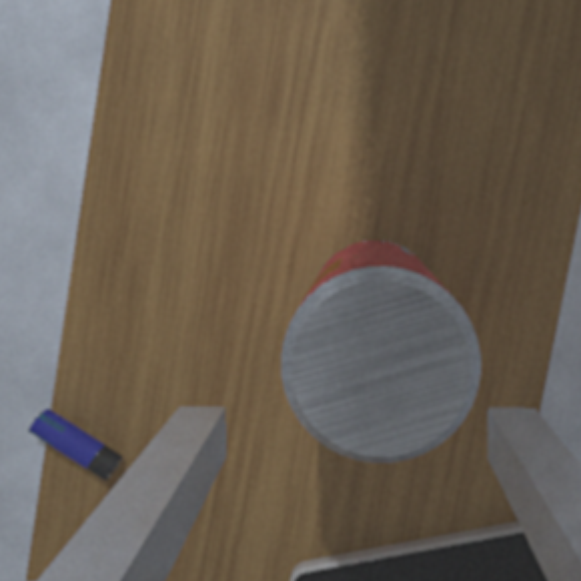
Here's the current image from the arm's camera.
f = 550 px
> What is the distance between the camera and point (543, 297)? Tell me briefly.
Approximately 28.5 cm.
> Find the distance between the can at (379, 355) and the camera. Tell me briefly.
It's about 17.8 cm away.
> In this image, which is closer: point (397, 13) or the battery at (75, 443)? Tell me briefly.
Going with point (397, 13).
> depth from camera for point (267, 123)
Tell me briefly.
Approximately 28.9 cm.
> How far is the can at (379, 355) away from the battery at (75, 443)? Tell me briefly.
About 21.0 cm apart.
